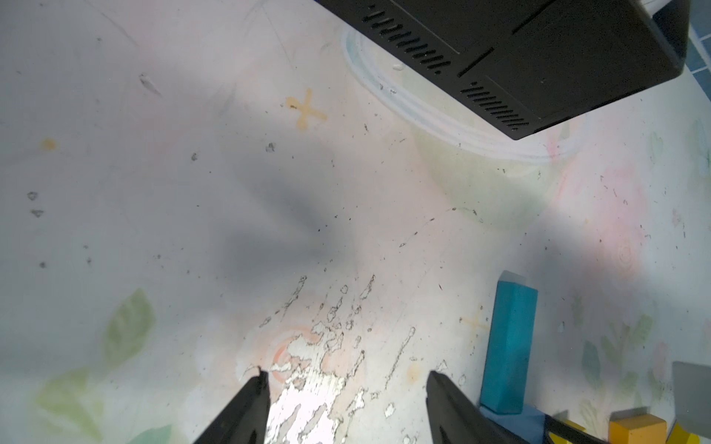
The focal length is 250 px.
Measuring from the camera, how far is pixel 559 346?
22.9 cm

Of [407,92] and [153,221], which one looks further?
[407,92]

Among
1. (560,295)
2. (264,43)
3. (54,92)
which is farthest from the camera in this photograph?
(560,295)

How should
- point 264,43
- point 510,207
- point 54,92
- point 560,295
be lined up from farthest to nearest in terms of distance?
point 560,295 > point 510,207 > point 264,43 > point 54,92

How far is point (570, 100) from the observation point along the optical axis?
16.1 centimetres

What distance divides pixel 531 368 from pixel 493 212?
0.433 feet

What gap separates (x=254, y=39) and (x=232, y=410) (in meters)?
0.16

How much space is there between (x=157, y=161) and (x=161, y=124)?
0.055ft

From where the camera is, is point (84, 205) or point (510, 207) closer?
point (84, 205)

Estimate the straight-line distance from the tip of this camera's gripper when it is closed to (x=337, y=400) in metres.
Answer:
0.07

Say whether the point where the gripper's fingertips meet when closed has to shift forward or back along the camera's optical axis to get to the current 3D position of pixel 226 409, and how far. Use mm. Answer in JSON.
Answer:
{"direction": "back", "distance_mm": 23}

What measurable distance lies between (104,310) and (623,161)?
0.46 metres

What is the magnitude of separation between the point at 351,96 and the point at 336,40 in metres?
0.03

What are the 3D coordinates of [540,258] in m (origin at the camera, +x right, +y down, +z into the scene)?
(0.170, 0.022, 0.221)

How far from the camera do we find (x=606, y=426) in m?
0.26

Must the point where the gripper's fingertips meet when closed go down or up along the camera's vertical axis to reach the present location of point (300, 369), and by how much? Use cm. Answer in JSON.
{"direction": "down", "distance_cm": 2.2}

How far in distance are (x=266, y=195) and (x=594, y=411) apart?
0.37 meters

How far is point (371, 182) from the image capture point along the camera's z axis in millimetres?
159

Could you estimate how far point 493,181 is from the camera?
0.20 meters

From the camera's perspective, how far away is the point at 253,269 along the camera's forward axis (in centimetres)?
13.2

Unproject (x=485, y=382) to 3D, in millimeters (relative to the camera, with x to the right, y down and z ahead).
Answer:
(103, 106, 188)

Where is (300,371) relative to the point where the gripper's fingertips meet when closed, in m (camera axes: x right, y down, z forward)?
(-0.028, 0.023, 0.045)

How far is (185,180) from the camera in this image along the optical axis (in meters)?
0.12

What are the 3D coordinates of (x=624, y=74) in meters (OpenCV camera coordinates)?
(0.152, -0.082, 0.138)

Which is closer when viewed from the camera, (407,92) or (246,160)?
(246,160)

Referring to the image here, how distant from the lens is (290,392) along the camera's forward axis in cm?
13.8

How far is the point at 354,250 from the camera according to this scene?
0.15 metres
